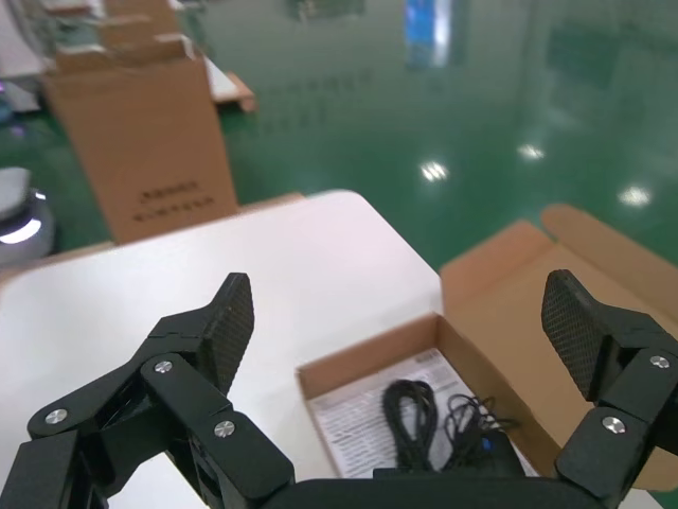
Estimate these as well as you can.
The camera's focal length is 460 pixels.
Prompt: the sheet @ [343, 420] vs the spot at [209, 177], which is further away
Response: spot at [209, 177]

Prompt: Where along the depth axis is the box wall @ [372, 360], counting from the camera (inches)? A rough figure will do. Leave out the unit.
Response: 19

Prompt: What's the depth to the spot at [89, 274] (inches)? A rough figure will do. Leave out the unit.
Response: 29

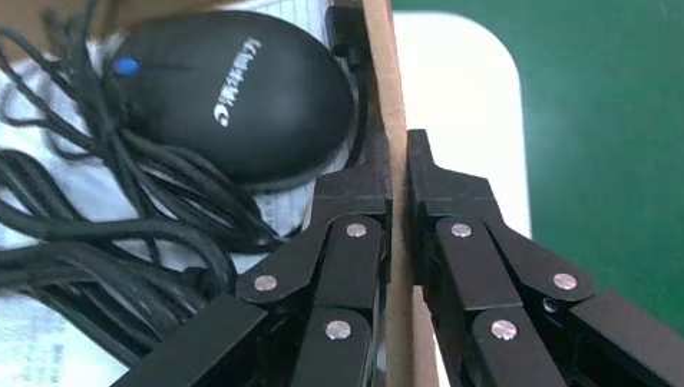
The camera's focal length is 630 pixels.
Prompt: the spot at [301, 254] vs the spot at [498, 338], which is further away
Response: spot at [301, 254]

Prompt: Where along the depth axis is the spot at [234, 356], counting from the camera (inches)? A rough figure will do. Leave out the unit.
Response: 4

Prompt: What's the depth to the spot at [313, 364] (inches)? A rough figure will do. Leave out the unit.
Response: 3

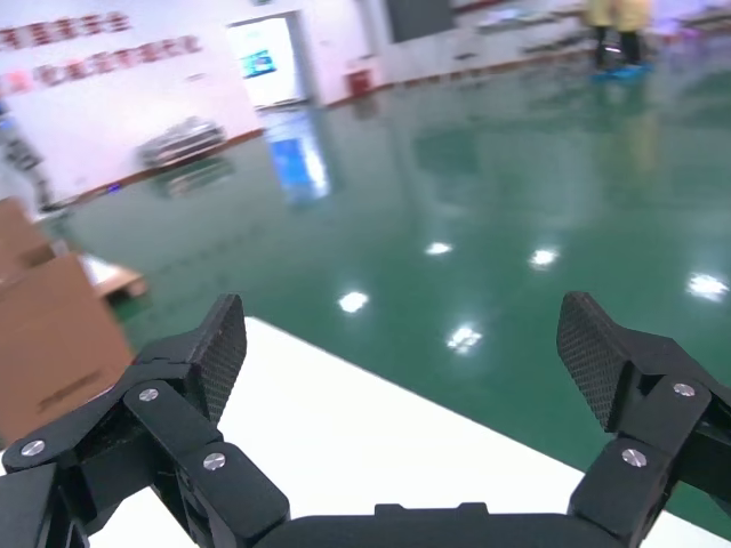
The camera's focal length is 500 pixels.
Prompt: the brown carton @ [24, 331] vs the table @ [344, 446], which is further away
Response: brown carton

Prompt: Where along the depth axis is the spot at [568, 493], counting from the camera (inches)? A rough figure will do. Leave out the unit.
Response: 18

Prompt: What's the depth to the spot at [88, 386] (inches)? A rough figure will do. Leave out the unit.
Response: 64

